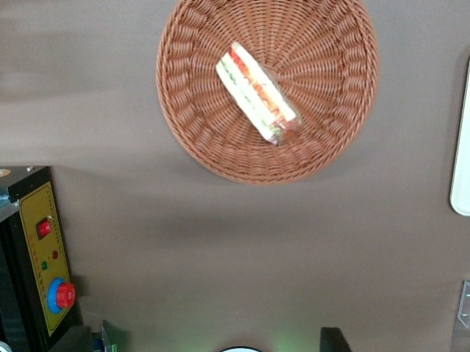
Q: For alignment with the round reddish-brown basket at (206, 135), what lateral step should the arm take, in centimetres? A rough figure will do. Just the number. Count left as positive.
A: 3
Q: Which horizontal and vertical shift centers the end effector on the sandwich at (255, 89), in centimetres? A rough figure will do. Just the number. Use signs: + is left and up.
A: -4, 15
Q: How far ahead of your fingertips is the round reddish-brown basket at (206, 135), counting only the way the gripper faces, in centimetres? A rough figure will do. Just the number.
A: 43
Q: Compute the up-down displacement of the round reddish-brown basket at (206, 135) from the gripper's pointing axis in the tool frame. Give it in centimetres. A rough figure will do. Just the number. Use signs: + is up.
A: 9
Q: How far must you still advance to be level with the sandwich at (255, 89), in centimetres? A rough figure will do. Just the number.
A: 35
